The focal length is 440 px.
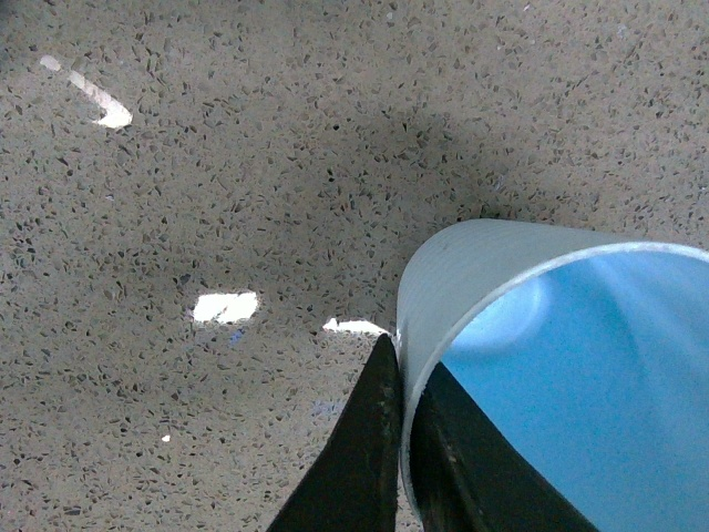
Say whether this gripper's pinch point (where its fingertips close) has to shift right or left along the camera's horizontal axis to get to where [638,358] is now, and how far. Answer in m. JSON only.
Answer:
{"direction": "right", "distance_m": 0.067}

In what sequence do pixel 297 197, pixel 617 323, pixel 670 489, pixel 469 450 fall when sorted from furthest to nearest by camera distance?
pixel 297 197
pixel 617 323
pixel 670 489
pixel 469 450

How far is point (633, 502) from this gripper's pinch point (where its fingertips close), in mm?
66

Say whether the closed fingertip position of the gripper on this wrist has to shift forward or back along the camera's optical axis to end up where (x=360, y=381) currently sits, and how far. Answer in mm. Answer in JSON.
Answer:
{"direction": "back", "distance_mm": 20}

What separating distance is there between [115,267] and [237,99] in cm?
7.0

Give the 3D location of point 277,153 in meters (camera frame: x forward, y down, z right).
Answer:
(0.150, -0.040, -0.026)

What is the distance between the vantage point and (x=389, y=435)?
69mm

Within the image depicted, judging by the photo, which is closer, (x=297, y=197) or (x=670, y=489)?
(x=670, y=489)

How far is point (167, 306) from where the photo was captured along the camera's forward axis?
15.4cm

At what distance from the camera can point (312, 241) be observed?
157mm

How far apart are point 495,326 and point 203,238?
111 mm

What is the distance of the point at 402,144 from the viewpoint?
15.6 cm

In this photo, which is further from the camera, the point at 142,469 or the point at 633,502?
the point at 142,469

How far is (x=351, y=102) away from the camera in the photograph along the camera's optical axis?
15.1 centimetres

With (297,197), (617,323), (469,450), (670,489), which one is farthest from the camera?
(297,197)

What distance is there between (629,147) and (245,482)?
0.640 feet

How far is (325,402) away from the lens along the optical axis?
0.167 metres

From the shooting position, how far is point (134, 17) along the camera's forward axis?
138 mm

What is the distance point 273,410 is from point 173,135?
10.3 cm

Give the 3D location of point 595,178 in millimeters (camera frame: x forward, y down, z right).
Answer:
(168, -36, 92)

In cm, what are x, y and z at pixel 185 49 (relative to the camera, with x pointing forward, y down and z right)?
(14.1, -7.2, -5.4)

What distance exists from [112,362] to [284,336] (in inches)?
2.38

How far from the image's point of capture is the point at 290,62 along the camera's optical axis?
0.146 meters

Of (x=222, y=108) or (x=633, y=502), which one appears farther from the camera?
(x=222, y=108)

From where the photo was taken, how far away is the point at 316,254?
15.8 centimetres

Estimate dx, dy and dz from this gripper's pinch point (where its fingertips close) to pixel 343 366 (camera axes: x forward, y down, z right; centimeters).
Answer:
(6.4, 1.7, -1.4)
